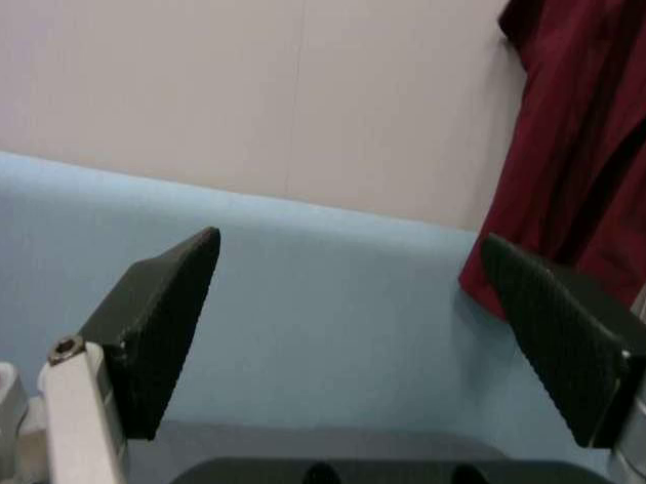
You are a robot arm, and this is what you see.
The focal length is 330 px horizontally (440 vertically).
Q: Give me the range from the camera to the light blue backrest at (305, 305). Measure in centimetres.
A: 35 centimetres.
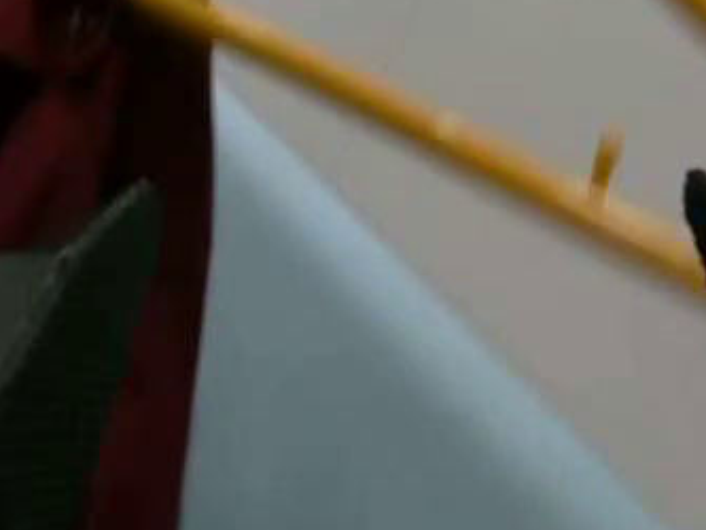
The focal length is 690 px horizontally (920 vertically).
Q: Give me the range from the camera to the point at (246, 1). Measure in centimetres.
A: 74 centimetres.
